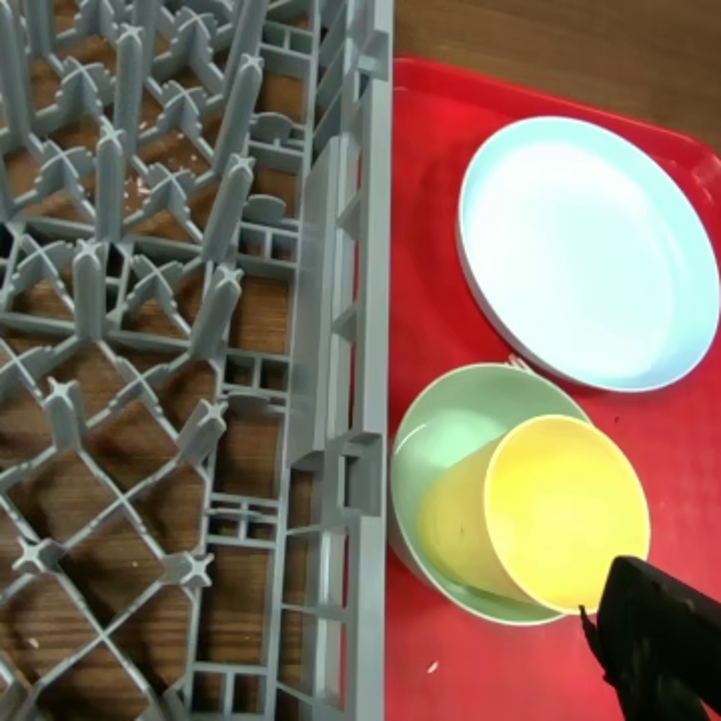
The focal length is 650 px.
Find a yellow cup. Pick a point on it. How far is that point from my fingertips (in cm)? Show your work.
Where the fingertips would meet: pixel (277, 592), depth ~ 9.5 cm
Yellow cup: pixel (533, 511), depth ~ 30.9 cm
Ahead = object depth - fingertip depth = 30.9 - 9.5 = 21.4 cm
Right of the fingertips ~ 12.0 cm
Down from the fingertips ~ 3.7 cm
Total distance = sqrt(ahead**2 + right**2 + down**2) = sqrt(21.4**2 + 12.0**2 + 3.7**2) = 24.8 cm
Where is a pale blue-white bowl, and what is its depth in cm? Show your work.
Pixel: (587, 253)
Edges: (479, 149), (696, 365)
Size in the image = sqrt((696 - 479)**2 + (365 - 149)**2) = 306 px
Actual size ~ 18.3 cm
Distance from the camera = focal length * actual size / size in the image = 650 * 18.3 / 306 = 38.9 cm
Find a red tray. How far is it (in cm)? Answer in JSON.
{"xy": [703, 433], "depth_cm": 39.6}
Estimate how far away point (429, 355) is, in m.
0.362
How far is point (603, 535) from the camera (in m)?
0.272
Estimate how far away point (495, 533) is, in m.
0.241
